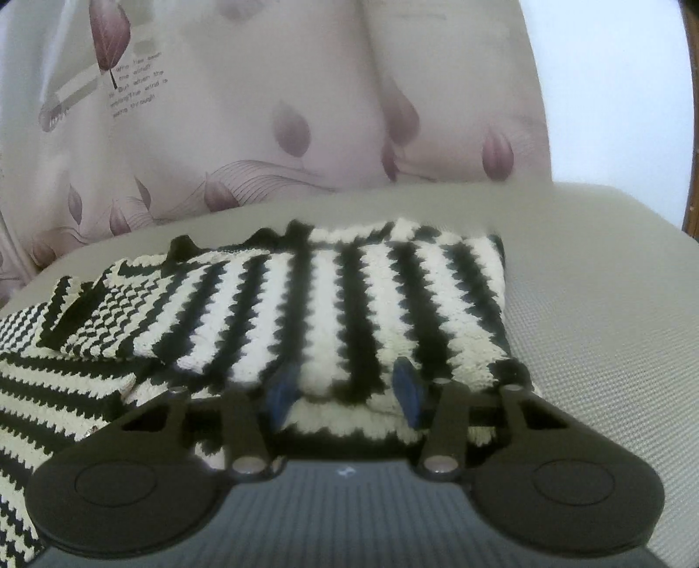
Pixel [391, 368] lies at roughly 15.5 cm from the camera.
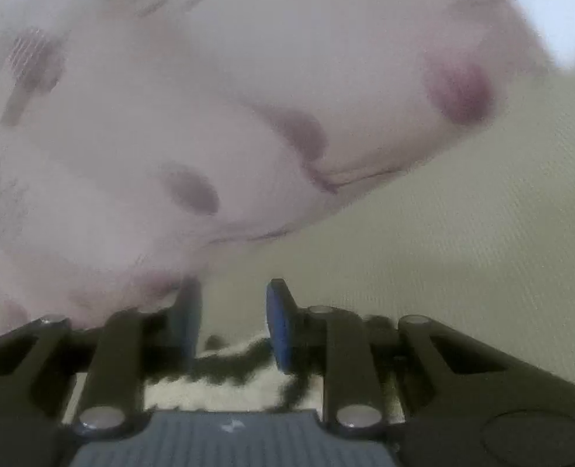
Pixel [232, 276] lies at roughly 49.2 cm from the camera.
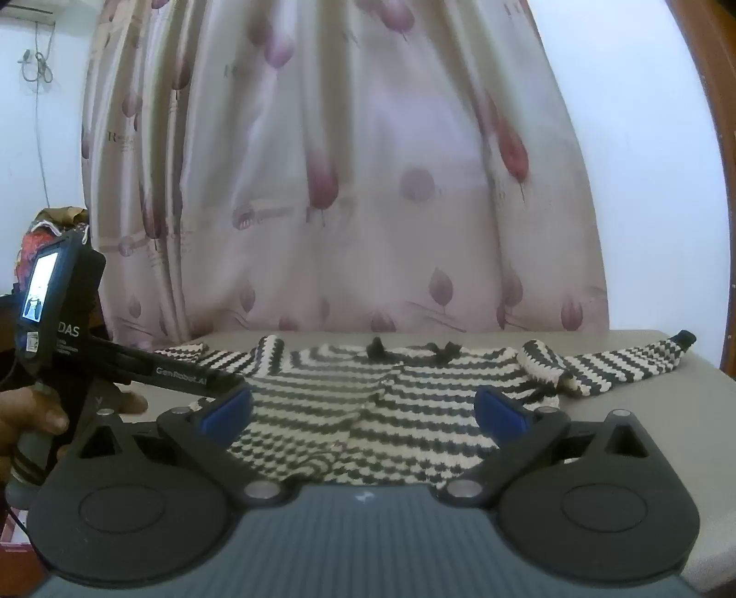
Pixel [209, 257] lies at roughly 87.7 cm from the camera.
